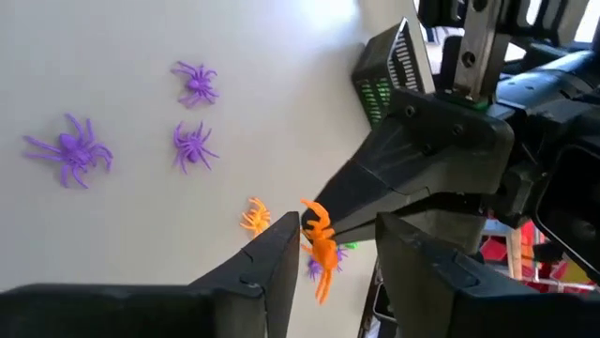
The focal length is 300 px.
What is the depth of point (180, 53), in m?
0.187
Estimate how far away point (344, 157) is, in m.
0.359
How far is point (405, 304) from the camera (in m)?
0.081
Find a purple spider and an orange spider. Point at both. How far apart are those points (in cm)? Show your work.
Purple spider: at (78, 151), depth ≈ 14.2 cm
Orange spider: at (257, 216), depth ≈ 23.8 cm
Gap across the image ≈ 8.3 cm
Depth gap = 23.8 - 14.2 = 9.6 cm
Total distance = sqrt(gap across the image^2 + depth gap^2) = sqrt(8.3^2 + 9.6^2) = 12.7 cm
